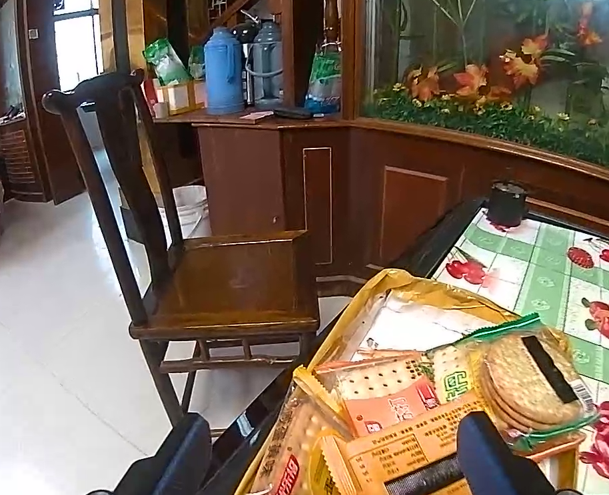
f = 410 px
What's the distance from my viewpoint to the point at (x=370, y=94)? Roughly is fine. Say it as you would aloud.
=> One thousand three hundred ninety-nine millimetres
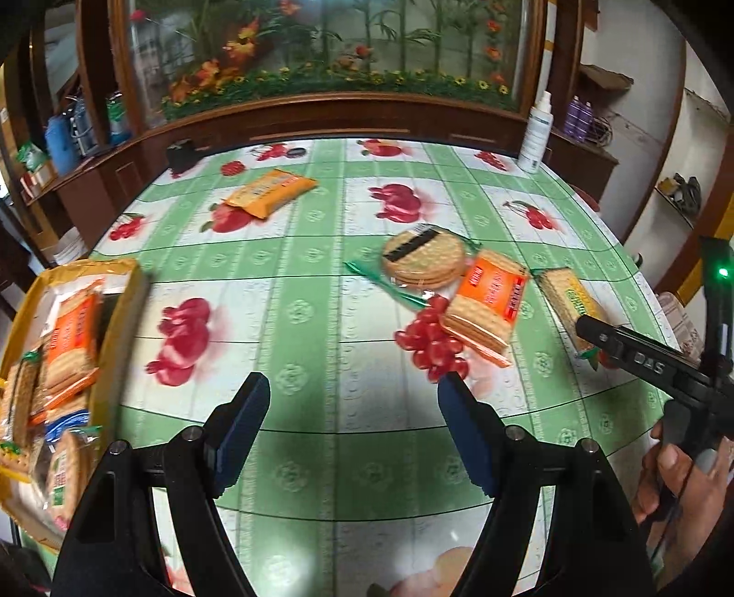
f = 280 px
What's the distance from my viewpoint to the point at (x=358, y=342)? Roughly is fine. Say it as you would aloud.
=> Two hundred eight millimetres
